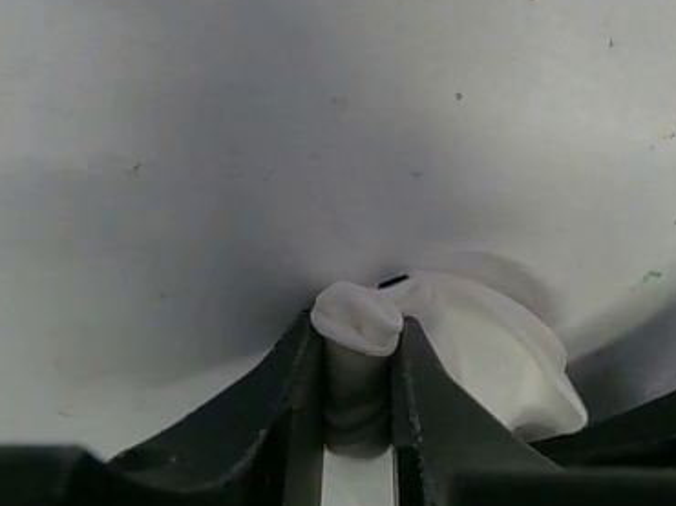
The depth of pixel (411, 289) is 0.152m.
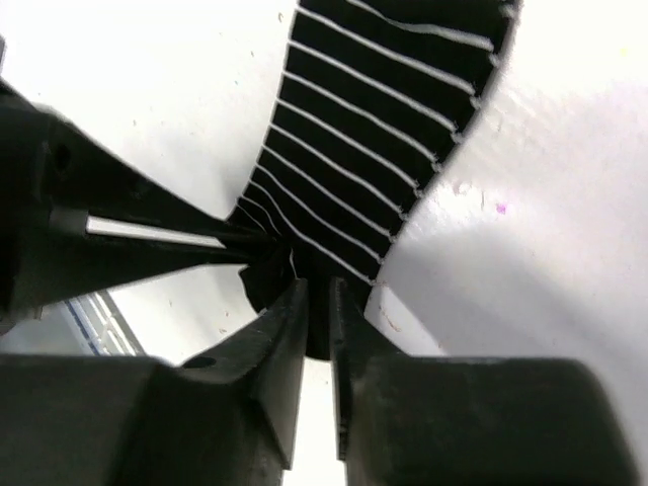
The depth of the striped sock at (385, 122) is 0.152m.
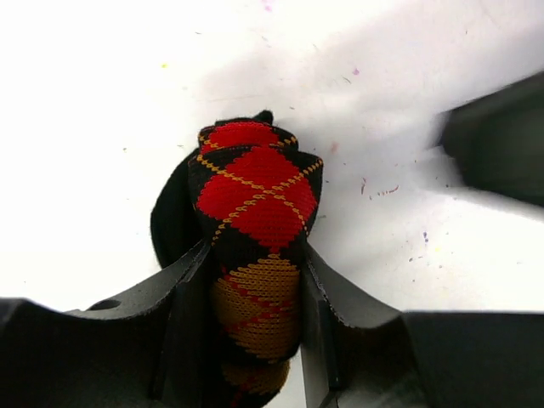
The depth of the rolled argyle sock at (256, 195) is 0.112m.
